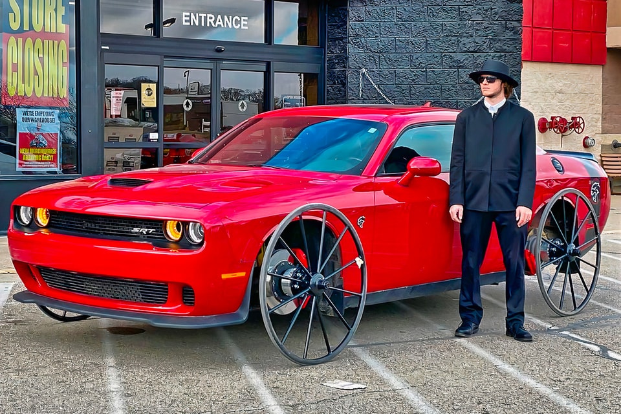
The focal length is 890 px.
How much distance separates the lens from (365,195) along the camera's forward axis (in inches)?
216

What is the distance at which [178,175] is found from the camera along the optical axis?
17.8 ft

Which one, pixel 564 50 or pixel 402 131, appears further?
pixel 564 50

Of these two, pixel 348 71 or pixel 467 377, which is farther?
pixel 348 71

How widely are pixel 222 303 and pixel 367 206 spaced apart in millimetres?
1224

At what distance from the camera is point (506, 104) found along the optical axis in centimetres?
579

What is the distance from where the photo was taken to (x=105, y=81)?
11.5 metres

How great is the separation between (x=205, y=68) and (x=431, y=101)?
11.3ft

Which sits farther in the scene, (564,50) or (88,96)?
(564,50)

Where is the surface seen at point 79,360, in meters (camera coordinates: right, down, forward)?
(-1.31, 0.87, 5.08)

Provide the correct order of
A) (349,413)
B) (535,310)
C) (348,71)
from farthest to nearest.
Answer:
1. (348,71)
2. (535,310)
3. (349,413)

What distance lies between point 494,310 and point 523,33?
9.17m

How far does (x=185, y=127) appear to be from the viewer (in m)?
12.2

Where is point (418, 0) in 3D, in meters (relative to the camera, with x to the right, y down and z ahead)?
(1.58, -3.00, 13.02)

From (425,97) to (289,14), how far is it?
2.33 m

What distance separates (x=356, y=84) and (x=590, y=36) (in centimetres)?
552

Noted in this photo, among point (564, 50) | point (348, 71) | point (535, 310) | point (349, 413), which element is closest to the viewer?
point (349, 413)

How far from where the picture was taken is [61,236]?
4992 mm

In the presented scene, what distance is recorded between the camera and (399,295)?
5707mm

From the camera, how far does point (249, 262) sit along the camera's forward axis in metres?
4.75

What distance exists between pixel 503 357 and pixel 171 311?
2.03 meters

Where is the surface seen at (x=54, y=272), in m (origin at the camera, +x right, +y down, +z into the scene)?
(-1.47, 0.38, 5.13)

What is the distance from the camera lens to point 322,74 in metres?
13.0
